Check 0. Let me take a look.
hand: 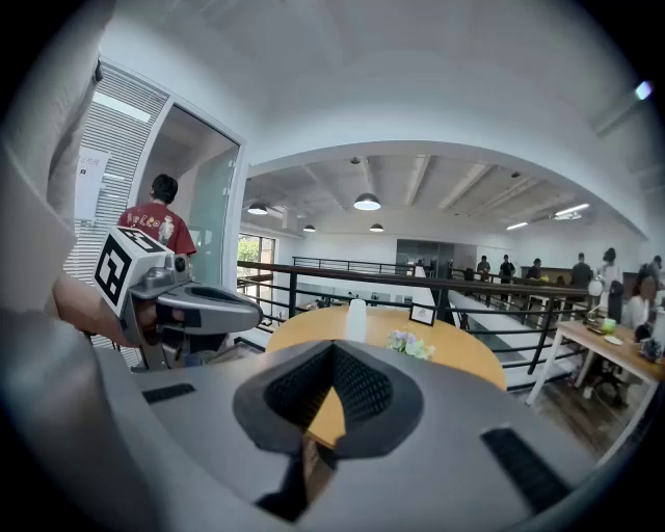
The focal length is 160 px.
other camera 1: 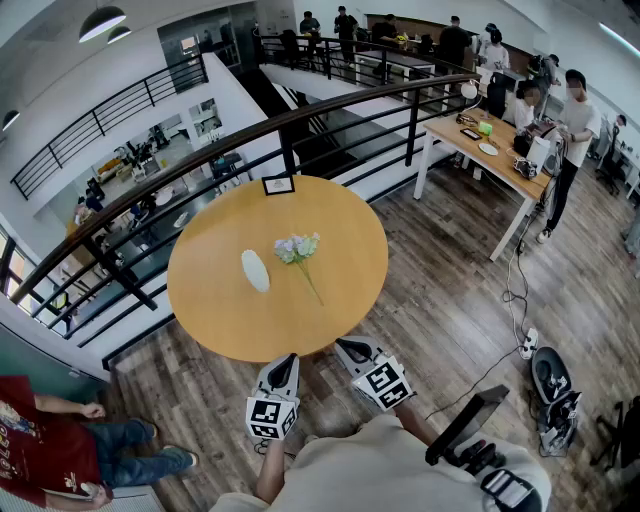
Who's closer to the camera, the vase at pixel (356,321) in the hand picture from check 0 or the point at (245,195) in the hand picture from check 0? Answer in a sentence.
The closer one is the vase at pixel (356,321) in the hand picture from check 0.

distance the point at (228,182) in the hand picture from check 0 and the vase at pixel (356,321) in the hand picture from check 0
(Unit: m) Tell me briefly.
Best guess: 1.63 metres.

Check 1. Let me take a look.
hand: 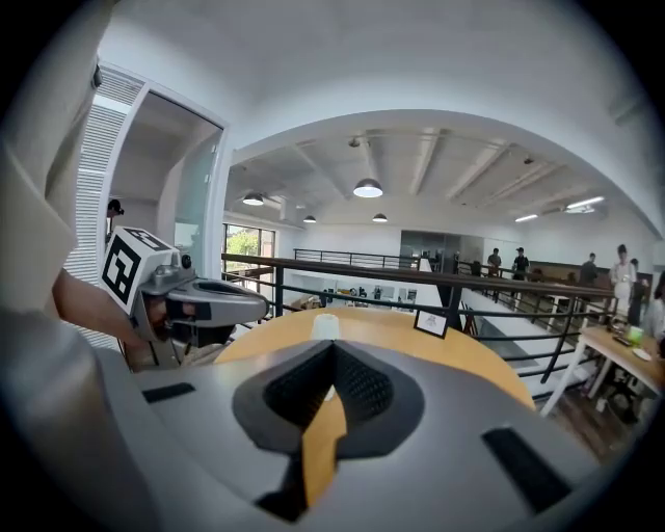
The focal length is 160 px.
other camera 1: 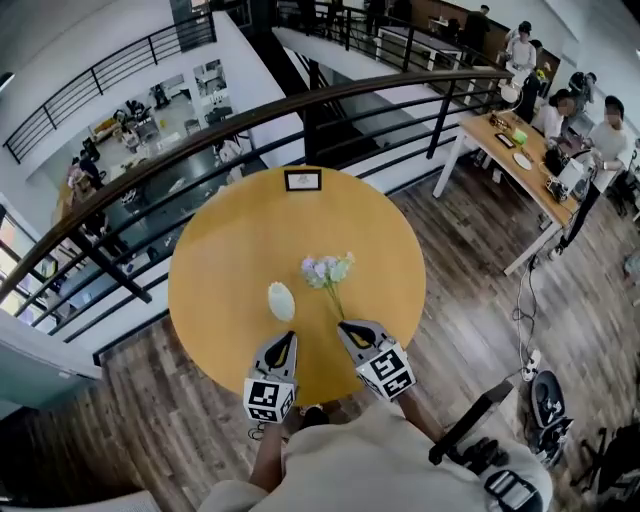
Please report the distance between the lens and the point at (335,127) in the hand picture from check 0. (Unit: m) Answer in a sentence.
Its depth is about 1.07 metres.

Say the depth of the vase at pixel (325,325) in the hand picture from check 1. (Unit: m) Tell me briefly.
About 0.26 metres.

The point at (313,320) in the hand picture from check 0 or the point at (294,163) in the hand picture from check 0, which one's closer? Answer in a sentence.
The point at (313,320) in the hand picture from check 0 is closer to the camera.

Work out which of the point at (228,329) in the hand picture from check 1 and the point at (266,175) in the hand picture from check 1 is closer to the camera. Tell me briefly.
The point at (228,329) in the hand picture from check 1.

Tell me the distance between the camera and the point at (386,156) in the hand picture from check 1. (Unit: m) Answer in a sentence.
It's roughly 2.97 metres from the lens.

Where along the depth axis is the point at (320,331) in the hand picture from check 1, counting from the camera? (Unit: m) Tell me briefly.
About 0.26 metres from the camera.

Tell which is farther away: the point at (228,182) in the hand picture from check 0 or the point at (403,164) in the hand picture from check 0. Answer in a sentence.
The point at (403,164) in the hand picture from check 0, it's more distant.

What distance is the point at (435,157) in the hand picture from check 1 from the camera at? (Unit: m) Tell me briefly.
2.63 metres or so.

